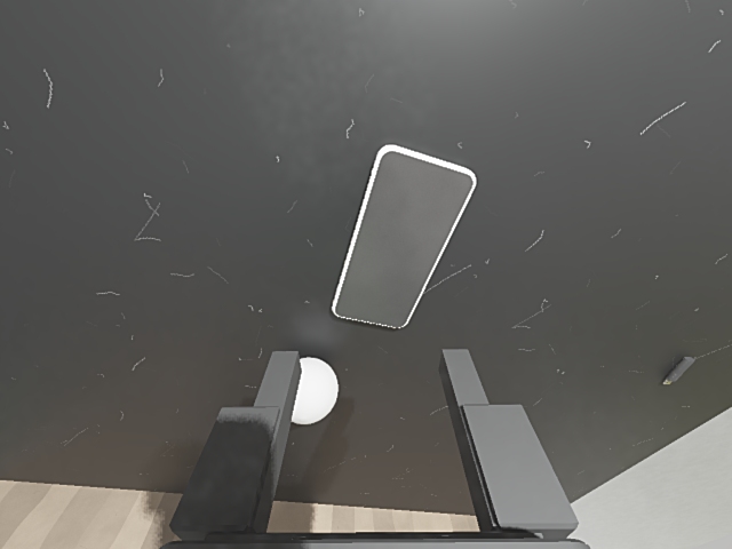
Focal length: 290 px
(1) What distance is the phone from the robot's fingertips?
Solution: 9.9 centimetres.
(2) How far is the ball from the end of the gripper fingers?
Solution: 12.5 centimetres.
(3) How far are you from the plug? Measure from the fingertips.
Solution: 38.5 centimetres.
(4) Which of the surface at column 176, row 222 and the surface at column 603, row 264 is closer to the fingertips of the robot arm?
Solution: The surface at column 176, row 222.
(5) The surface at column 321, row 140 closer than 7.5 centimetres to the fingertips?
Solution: No.
